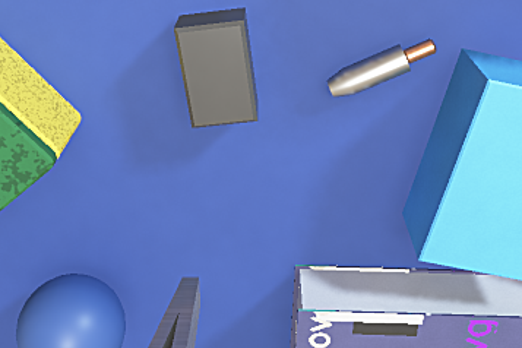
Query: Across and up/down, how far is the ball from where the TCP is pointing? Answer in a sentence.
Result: The planar move that aligns the end effector with the ball is 9.8 centimeters to the left and 8.2 centimeters down.
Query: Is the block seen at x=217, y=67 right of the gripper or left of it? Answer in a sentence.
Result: The block seen at x=217, y=67 is positioned to the gripper's left.
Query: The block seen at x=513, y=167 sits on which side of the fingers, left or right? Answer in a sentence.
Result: The block seen at x=513, y=167 is positioned to the gripper's right.
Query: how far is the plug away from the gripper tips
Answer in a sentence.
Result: The Euclidean distance from the gripper fingertips to the plug is 10.8 centimeters.
